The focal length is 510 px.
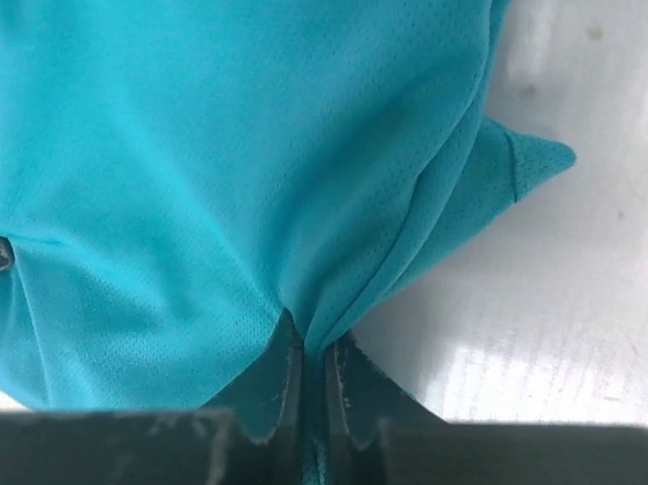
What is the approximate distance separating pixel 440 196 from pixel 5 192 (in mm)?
152

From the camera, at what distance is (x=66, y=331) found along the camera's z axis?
181 millimetres

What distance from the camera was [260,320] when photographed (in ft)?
0.48

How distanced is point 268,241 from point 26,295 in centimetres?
11.8

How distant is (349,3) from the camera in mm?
107

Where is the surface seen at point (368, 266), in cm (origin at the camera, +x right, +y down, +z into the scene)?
(1.0, 0.6, 11.5)

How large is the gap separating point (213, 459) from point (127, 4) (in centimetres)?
13.3

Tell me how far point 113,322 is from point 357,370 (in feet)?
0.37

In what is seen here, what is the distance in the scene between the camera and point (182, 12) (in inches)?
4.89

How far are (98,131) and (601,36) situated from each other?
0.448 ft

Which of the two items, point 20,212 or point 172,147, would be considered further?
point 20,212

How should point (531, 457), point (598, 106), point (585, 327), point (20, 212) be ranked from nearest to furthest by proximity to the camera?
point (531, 457)
point (598, 106)
point (585, 327)
point (20, 212)

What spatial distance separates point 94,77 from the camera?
148mm

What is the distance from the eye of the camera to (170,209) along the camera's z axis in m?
0.15

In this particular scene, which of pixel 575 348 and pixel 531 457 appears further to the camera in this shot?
pixel 575 348

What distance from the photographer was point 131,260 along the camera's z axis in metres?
0.16

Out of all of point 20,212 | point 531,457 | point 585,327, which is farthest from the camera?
point 20,212

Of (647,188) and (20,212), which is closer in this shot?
(647,188)

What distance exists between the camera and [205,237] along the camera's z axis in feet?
0.48

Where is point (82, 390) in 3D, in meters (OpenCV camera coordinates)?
(-0.089, 0.055, 0.181)

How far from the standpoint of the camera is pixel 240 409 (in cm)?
7.7

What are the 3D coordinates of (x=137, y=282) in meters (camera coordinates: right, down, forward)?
(-0.063, 0.013, 0.166)

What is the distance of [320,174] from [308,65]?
0.03 m
